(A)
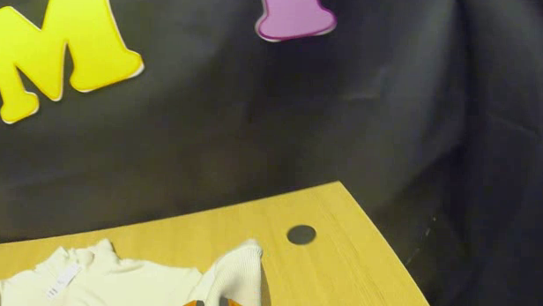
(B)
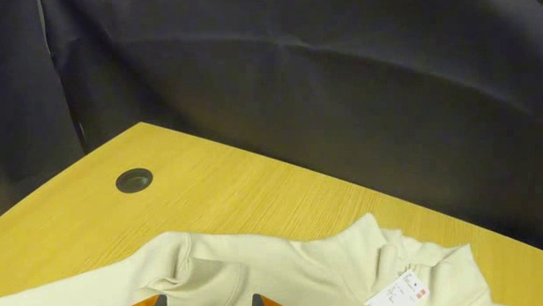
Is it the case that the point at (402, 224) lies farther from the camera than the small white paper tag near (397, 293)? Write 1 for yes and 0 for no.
1

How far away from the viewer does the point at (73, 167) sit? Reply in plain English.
40.1 centimetres from the camera.

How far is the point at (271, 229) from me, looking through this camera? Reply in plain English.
I'd estimate 30.8 centimetres.

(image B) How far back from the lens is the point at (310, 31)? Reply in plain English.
The depth is 30.1 centimetres.

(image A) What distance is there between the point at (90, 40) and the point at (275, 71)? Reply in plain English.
~35.8 centimetres

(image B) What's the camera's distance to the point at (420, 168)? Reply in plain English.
I'd say 32.2 centimetres.

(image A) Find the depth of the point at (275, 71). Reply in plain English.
The depth is 51.9 centimetres.

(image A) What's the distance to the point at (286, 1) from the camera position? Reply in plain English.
About 46.2 centimetres from the camera.

